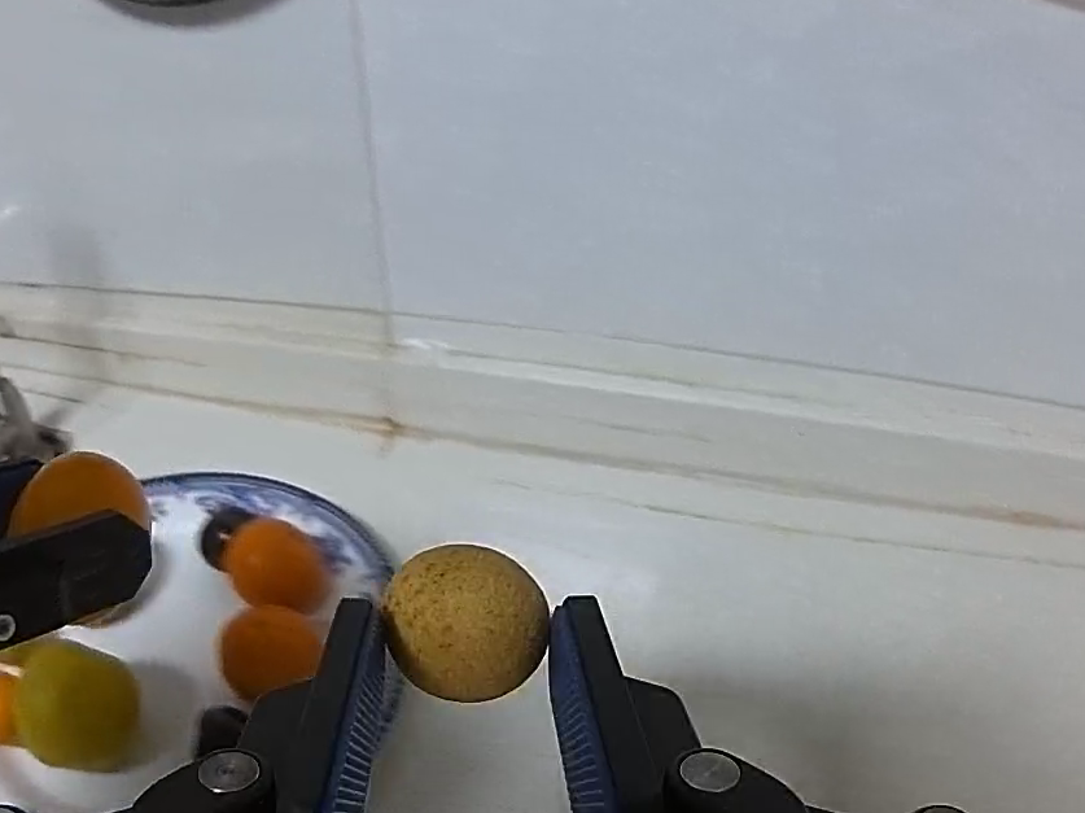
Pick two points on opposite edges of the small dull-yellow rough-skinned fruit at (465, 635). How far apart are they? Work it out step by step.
Real size ≈ 2.4 cm
Opposite edges: (465, 543), (465, 702)
Size in pixels = 702 − 543 = 159 px
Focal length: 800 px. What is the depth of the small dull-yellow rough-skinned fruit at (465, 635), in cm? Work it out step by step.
Depth = focal length × real size / size in pixels = 800 × 2.4 / 159 = 12.1 cm
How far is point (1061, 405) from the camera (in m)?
0.307
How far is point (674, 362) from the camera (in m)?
0.368
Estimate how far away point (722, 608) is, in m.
0.314
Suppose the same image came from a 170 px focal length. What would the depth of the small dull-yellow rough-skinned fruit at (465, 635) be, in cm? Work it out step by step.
Depth = focal length × real size / size in pixels = 170 × 2.4 / 159 = 2.6 cm
